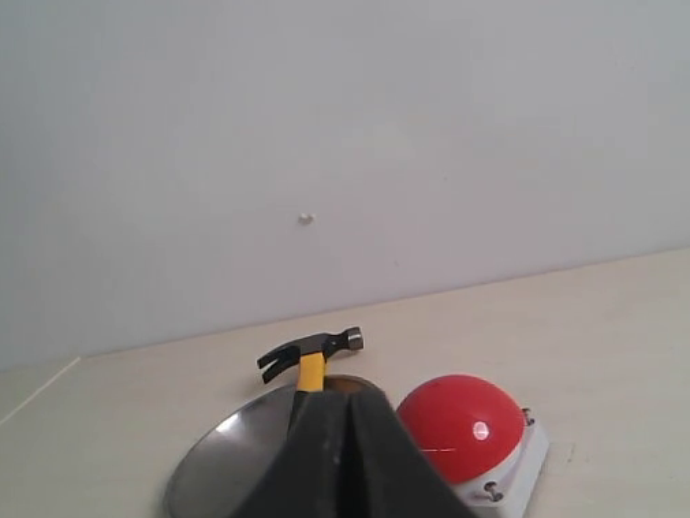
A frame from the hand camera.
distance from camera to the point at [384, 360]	66 centimeters.
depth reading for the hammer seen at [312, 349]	67 centimeters.
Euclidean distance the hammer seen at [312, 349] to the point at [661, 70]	40 centimeters.
